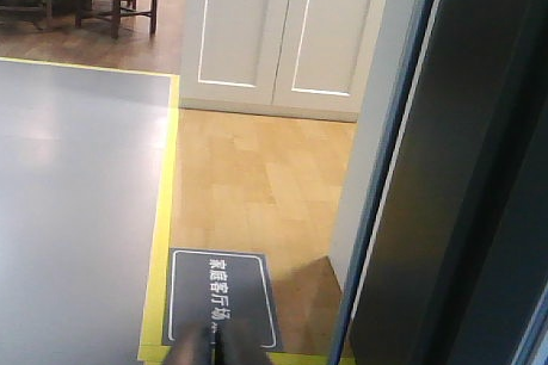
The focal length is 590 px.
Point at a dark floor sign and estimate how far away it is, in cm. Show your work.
Location: (217, 288)
Edge pixels: (167, 296), (273, 302)
Size in pixels = √((273 - 167)² + (302 - 296)²) = 106 px
Physical size ≈ 29.9 cm
Distance from the camera = focal length × physical size / size in pixels = 590 × 29.9 / 106 = 166.4 cm
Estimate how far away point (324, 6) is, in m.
2.954
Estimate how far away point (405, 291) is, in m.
1.168
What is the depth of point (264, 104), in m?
3.152
